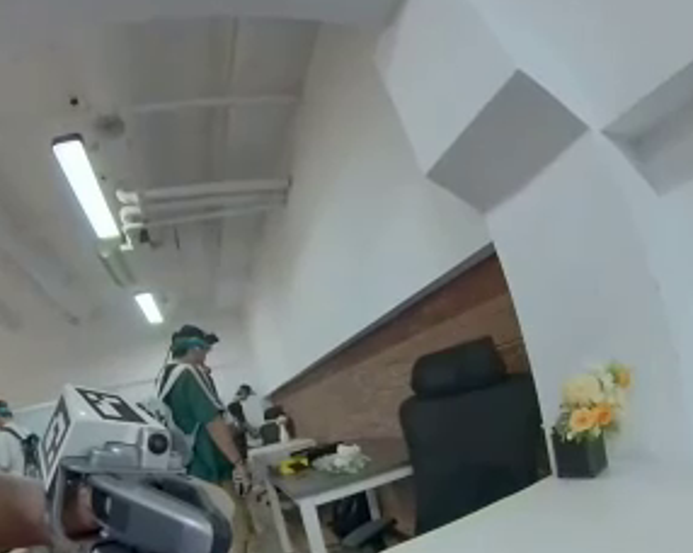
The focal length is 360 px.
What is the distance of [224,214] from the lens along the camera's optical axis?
9.911 ft

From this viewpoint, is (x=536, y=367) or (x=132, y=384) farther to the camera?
(x=132, y=384)

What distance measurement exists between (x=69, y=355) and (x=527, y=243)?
5.98m

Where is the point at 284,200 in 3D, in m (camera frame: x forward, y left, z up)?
(3.062, 0.501, 0.643)

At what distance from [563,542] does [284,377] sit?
12.122 ft

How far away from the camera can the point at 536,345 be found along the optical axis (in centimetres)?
94.4

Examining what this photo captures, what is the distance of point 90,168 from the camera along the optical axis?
206.0cm

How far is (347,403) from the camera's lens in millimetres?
2702

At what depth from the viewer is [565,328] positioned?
85.9 cm

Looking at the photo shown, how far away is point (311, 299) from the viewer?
2.76 metres

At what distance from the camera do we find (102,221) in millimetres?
2543

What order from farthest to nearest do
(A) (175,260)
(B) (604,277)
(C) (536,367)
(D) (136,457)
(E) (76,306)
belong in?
(E) (76,306), (A) (175,260), (C) (536,367), (B) (604,277), (D) (136,457)

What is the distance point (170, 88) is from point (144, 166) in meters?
0.79

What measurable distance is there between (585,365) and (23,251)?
4721mm

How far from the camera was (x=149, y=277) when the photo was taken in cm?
404.0

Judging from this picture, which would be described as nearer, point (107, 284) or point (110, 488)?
point (110, 488)

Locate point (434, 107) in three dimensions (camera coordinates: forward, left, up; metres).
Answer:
(1.014, -0.244, 0.470)

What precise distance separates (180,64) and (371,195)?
1517mm

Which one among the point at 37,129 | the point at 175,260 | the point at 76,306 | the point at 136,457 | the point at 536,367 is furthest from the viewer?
the point at 76,306

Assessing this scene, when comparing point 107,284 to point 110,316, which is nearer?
point 107,284

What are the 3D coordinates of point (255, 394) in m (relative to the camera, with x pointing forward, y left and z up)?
(5.019, 1.333, -1.697)

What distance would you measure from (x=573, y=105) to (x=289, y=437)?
4258 millimetres

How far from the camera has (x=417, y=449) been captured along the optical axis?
121.3 cm
